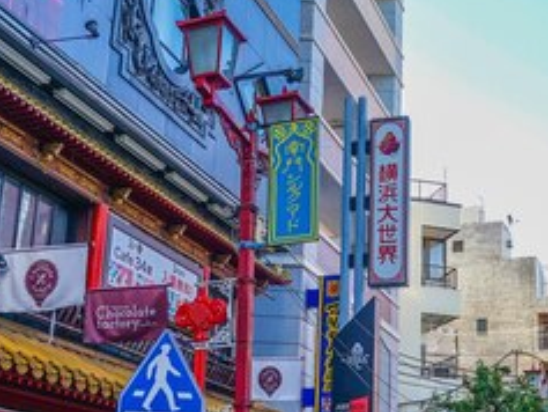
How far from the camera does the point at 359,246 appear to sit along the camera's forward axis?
2278 cm

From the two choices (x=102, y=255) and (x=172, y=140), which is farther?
(x=172, y=140)

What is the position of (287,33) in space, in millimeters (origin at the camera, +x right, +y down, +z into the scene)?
(385, -4499, 24665)

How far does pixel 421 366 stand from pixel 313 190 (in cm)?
2618

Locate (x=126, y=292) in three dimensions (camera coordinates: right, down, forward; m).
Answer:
(-1.92, 1.14, 12.15)

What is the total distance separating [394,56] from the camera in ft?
112

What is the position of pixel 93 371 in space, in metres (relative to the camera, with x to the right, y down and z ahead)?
(-2.50, 2.31, 12.93)

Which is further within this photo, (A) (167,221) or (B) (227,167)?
(B) (227,167)

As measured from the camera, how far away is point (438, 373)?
38.0m

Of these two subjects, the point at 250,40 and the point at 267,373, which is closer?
the point at 267,373

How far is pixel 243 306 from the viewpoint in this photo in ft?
28.8

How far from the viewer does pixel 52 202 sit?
604 inches

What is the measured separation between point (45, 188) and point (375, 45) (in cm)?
1998

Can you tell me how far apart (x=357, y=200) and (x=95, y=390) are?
12.3m

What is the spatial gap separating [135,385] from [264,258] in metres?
14.5

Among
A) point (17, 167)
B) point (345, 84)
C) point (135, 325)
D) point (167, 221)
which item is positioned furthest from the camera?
point (345, 84)

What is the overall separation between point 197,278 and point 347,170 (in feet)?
23.7

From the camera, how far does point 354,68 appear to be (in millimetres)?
30376

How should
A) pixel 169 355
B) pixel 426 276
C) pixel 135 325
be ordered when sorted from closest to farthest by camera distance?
1. pixel 169 355
2. pixel 135 325
3. pixel 426 276

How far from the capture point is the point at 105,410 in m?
14.0

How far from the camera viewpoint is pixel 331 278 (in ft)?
74.4

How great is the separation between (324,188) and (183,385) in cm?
2079

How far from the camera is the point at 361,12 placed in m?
31.4
